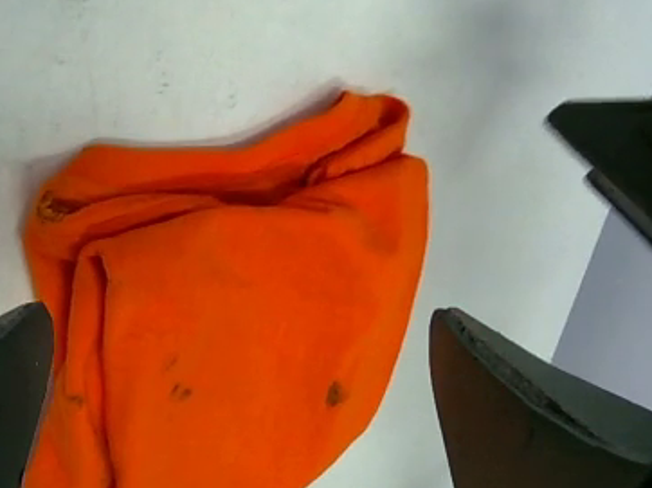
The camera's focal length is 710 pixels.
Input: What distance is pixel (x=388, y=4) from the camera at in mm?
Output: About 363 mm
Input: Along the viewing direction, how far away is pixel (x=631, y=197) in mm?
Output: About 272 mm
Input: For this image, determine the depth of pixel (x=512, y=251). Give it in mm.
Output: About 594 mm
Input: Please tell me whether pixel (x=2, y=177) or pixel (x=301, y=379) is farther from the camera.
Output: Pixel (x=301, y=379)
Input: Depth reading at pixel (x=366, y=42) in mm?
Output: About 361 mm
